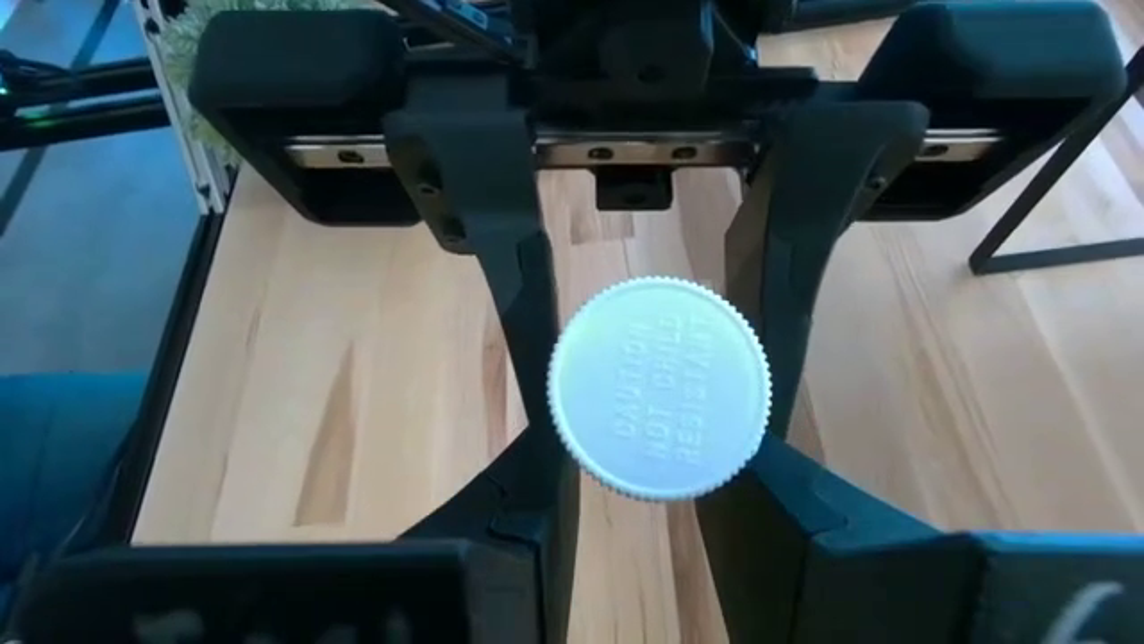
How wide is the white cap, for grasping purposes? In centimeters, please. Digits only.
2.6
From the camera, how far is the white cap? In centimeters, please. Digits only.
7.0
